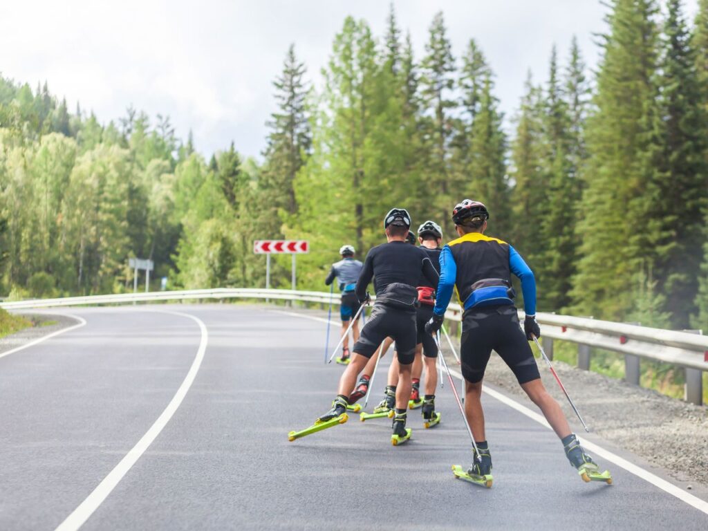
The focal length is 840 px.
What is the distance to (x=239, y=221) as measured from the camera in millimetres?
77875

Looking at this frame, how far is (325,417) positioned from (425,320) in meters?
1.77

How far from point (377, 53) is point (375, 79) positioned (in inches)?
52.6

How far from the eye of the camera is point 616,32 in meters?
48.8

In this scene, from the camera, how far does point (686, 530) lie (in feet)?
16.4

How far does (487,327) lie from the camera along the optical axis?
607cm

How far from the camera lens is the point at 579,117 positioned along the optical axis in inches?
2763

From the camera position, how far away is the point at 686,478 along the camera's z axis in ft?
21.1

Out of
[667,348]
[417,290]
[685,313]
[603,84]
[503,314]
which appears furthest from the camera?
[603,84]

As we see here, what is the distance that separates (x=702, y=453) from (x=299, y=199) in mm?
40257

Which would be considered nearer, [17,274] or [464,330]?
[464,330]

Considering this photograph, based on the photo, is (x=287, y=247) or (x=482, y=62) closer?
(x=287, y=247)

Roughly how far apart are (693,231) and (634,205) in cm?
325

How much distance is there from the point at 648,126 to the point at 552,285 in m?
15.4

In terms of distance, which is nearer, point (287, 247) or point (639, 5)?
point (287, 247)

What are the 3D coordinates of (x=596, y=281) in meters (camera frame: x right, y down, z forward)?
(13.99, 0.94, 48.50)

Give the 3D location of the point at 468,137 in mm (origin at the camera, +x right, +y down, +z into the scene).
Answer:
(8742, -9746, 64188)

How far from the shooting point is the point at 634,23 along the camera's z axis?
48500 mm

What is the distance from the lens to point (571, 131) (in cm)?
6800

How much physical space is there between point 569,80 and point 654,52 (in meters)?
23.6

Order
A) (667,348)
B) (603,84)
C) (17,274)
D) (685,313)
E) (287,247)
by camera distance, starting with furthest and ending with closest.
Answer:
(17,274), (603,84), (685,313), (287,247), (667,348)

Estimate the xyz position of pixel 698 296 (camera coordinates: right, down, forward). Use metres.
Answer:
(15.42, 1.41, 37.59)

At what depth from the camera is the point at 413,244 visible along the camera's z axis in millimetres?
8414
